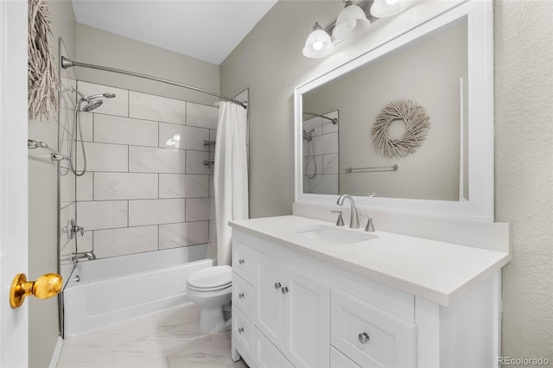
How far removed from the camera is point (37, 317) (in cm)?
121

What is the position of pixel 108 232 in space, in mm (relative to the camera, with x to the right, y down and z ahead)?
(-1669, 485, 2428)

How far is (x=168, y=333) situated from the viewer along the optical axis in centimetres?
184

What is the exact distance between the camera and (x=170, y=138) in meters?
2.78

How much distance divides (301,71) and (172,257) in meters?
2.34

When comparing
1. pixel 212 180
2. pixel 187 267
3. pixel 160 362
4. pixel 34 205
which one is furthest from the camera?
pixel 212 180

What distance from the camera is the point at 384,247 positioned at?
960 mm

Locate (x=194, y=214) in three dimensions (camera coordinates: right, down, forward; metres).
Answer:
(-0.98, 0.37, 2.93)

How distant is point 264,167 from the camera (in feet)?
7.30

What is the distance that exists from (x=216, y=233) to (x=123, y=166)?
1.20m

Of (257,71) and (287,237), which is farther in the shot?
(257,71)

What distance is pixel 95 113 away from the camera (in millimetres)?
2373

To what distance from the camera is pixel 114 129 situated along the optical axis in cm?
246

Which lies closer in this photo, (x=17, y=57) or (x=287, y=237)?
(x=17, y=57)

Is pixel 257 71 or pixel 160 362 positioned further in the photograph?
pixel 257 71

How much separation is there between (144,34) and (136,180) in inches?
58.6

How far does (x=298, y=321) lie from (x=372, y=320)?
39cm

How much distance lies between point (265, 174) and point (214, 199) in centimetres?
60

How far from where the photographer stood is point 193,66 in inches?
115

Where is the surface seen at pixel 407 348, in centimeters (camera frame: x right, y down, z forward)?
(36, 45, 66)

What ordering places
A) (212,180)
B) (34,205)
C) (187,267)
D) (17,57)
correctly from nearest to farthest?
1. (17,57)
2. (34,205)
3. (187,267)
4. (212,180)

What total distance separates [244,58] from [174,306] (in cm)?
249

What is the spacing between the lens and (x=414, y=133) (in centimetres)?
115
